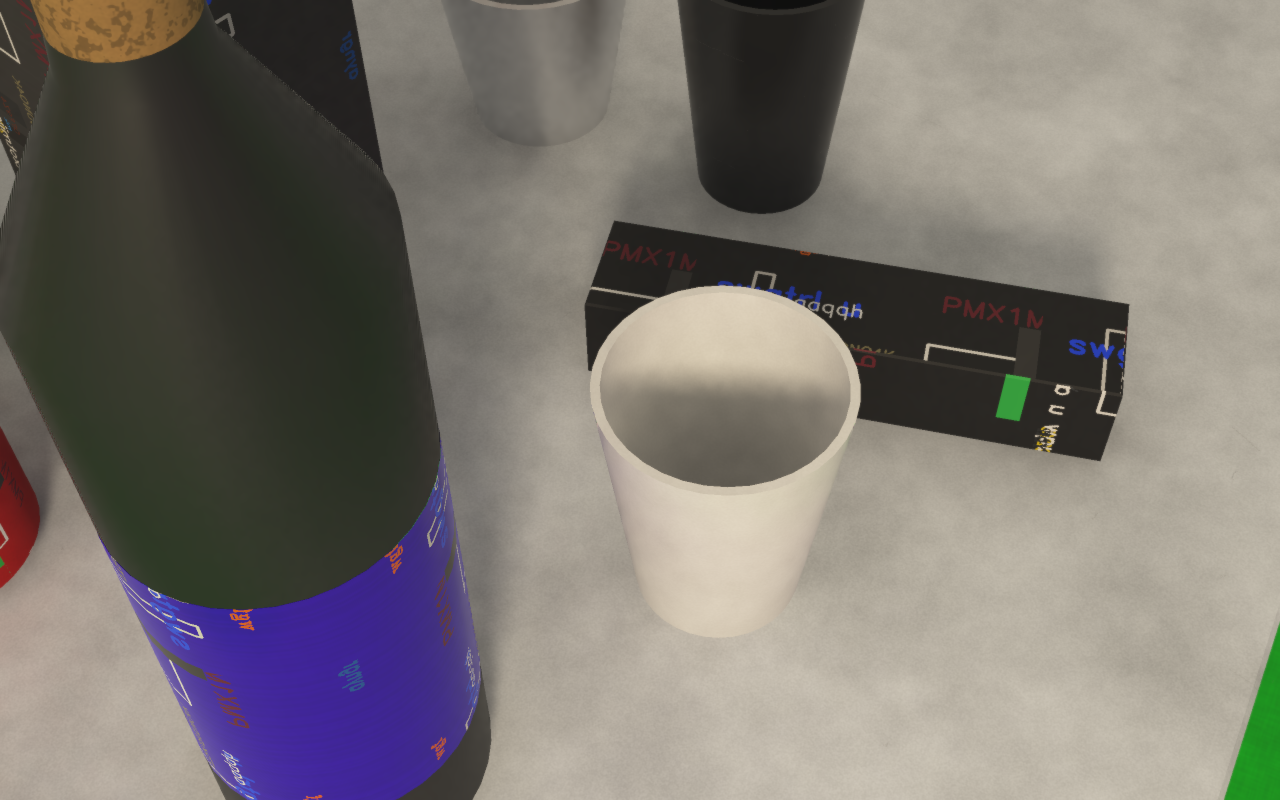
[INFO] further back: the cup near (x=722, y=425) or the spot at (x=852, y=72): The spot at (x=852, y=72).
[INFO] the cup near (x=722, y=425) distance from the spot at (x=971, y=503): 100 mm.
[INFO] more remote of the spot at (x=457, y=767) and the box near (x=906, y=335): The box near (x=906, y=335).
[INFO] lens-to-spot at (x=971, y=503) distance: 593 mm.
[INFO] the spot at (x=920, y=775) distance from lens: 527 mm.
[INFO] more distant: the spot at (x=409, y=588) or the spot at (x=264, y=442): The spot at (x=409, y=588).
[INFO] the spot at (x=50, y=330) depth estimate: 328 mm.
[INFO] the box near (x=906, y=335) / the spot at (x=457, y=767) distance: 223 mm.
